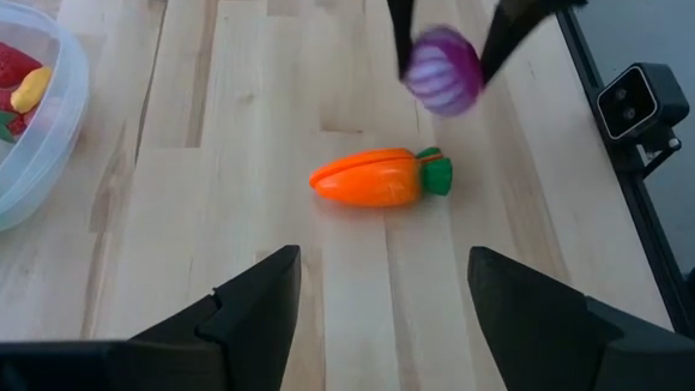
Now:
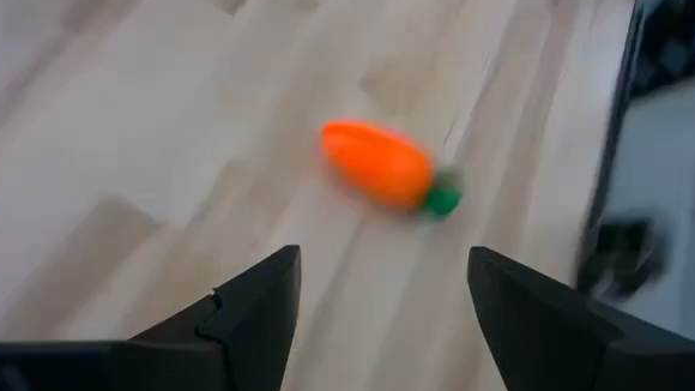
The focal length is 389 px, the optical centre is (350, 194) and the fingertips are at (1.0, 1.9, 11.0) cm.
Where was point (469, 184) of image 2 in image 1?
[459, 149]
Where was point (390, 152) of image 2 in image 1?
[374, 168]
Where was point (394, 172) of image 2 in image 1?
[386, 180]
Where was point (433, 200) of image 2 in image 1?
[430, 186]
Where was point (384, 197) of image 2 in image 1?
[390, 204]
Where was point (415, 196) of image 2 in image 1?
[413, 189]
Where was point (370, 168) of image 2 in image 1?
[363, 189]
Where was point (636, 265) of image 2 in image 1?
[654, 103]
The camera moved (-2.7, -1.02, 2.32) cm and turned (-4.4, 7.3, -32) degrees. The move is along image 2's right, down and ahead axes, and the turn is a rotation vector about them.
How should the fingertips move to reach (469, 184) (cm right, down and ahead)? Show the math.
Match in image 1: (459, 149)
Lens distortion: small
Without the rotation = (459, 149) rotated by (4.4, -7.3, 32) degrees = (425, 172)
Shift in x = 425 - 469 = -44 px
Pixels from centre = 425 - 350 = 75 px
Depth = (focal length * move right - pixels from centre * move ahead) / shift = (389 * (-2.7) - 75 * 2.32) / (-44) = (-1050.3 - 174) / (-44) = -1224.3 / (-44) = 27.8 cm
Right of the camera = (x - centre x) * depth / focal length = (469 - 350) * 27.8 / 389 = 8.5 cm
Down from the camera = (y - centre y) * depth / focal length = (184 - 194) * 27.8 / 389 = -0.7 cm
Offset = (right, down, depth) - fingertips = (8.5, -0.7, 27.8) - (1.0, 1.9, 11.0) = (7.5, -2.6, 16.8) cm
Between the fingers? no
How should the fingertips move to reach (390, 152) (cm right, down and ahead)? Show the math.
Match in image 1: (374, 168)
Lens distortion: small
Without the rotation = (374, 168) rotated by (4.4, -7.3, 32) degrees = (345, 143)
Shift in x = 345 - 390 = -45 px
Pixels from centre = 345 - 350 = -5 px
Depth = (focal length * move right - pixels from centre * move ahead) / shift = (389 * (-2.7) - (-5) * 2.32) / (-45) = (-1050.3 - (-11.6)) / (-45) = -1038.7 / (-45) = 23.1 cm
Right of the camera = (x - centre x) * depth / focal length = (390 - 350) * 23.1 / 389 = 2.4 cm
Down from the camera = (y - centre y) * depth / focal length = (152 - 194) * 23.1 / 389 = -2.5 cm
Offset = (right, down, depth) - fingertips = (2.4, -2.5, 23.1) - (1.0, 1.9, 11.0) = (1.4, -4.4, 12.1) cm
Between the fingers? no
